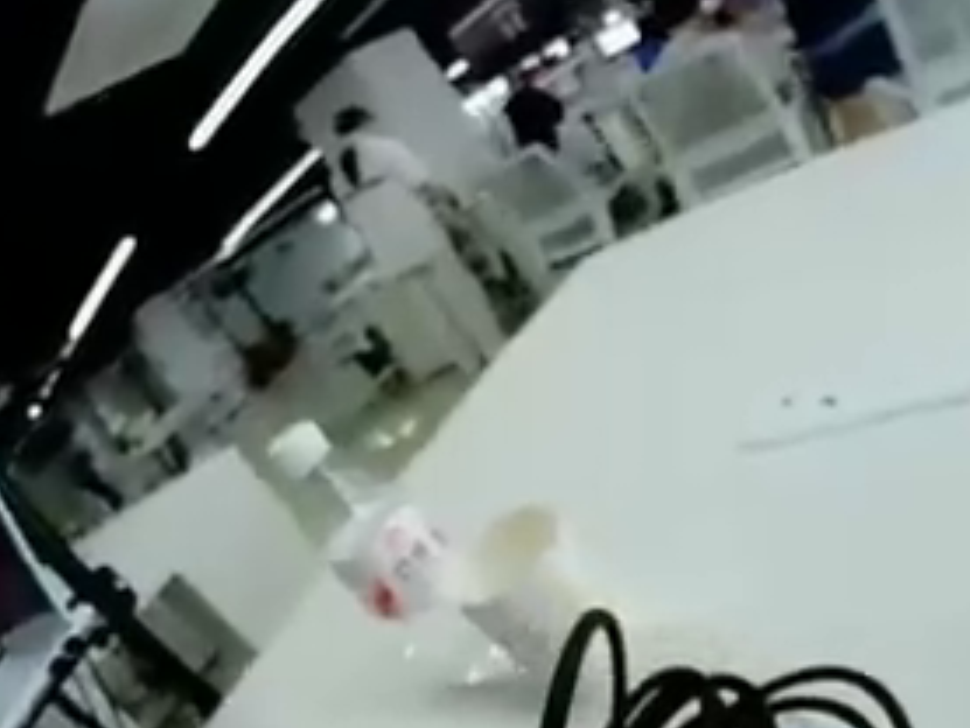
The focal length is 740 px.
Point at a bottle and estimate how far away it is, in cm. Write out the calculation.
Location: (358, 519)
Edge pixels: (285, 434), (433, 607)
Size in the image = √((433 − 285)² + (607 − 434)²) = 228 px
Actual size ≈ 12.1 cm
Depth = focal length × actual size ÷ size in the image = 740 × 12.1 ÷ 228 = 39.3 cm
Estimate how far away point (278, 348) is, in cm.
499.5
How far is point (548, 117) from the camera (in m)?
2.861
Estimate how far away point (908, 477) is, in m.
0.332
